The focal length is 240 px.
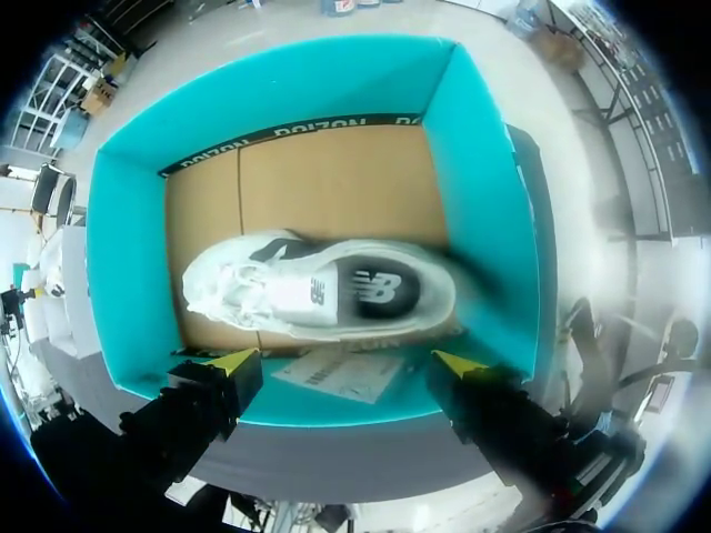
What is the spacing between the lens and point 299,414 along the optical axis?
139 millimetres

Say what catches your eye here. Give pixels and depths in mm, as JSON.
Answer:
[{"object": "white sneaker", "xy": [323, 288], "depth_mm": 189}]

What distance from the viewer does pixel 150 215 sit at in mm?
240

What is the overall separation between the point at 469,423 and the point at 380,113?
301mm

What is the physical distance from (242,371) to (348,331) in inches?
4.45

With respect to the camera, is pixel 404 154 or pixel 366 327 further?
pixel 404 154

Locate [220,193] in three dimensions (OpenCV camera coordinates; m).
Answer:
(-0.172, -0.100, 0.273)

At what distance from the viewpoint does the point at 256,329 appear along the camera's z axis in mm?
192

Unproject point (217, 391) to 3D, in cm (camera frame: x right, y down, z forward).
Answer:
(-4.5, 4.3, 6.4)

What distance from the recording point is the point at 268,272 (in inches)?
7.41

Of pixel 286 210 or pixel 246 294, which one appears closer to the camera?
pixel 246 294

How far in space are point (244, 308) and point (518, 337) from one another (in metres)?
0.233

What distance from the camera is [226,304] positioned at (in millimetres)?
195

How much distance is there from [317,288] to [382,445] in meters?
0.280

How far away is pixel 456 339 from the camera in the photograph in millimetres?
231

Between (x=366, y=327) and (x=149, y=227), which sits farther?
(x=149, y=227)

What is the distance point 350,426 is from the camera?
12.7cm

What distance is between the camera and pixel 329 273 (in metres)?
0.193
